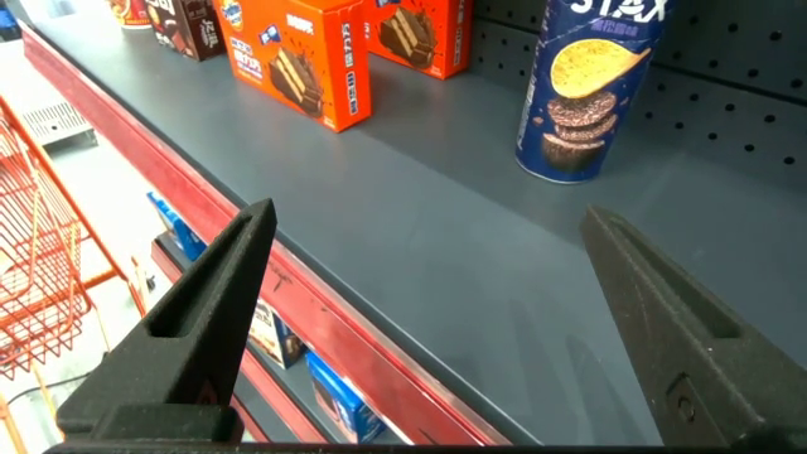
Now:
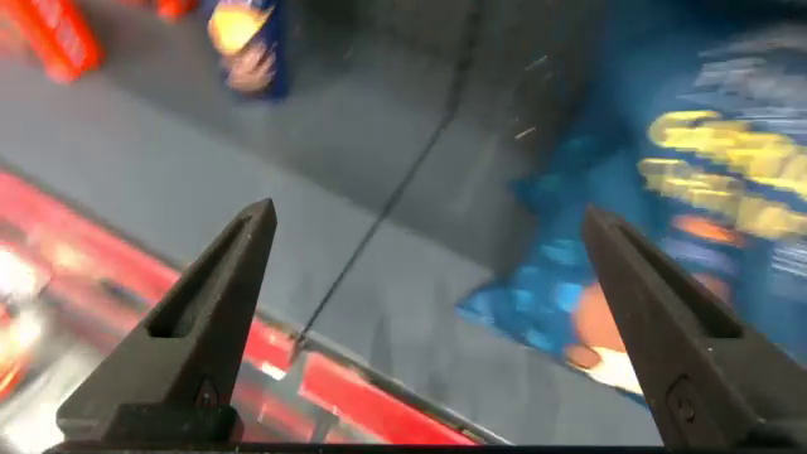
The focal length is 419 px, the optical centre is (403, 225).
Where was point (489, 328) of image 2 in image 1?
out of view
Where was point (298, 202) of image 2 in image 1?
hidden
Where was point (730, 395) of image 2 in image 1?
on the gripper
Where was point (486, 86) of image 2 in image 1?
out of view
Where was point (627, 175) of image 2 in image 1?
out of view
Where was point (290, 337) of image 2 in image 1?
out of view
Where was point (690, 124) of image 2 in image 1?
out of view
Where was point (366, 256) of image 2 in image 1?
hidden
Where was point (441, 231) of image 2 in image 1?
out of view
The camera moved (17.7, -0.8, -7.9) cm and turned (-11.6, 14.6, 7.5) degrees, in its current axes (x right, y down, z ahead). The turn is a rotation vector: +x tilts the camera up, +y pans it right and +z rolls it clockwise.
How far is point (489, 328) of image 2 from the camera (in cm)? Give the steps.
Same point in image 1: out of view, so can't triangulate
Depth by eye: about 33.5 cm
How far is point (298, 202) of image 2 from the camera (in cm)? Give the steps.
Same point in image 1: hidden, so can't triangulate
Depth by eye: about 37.6 cm
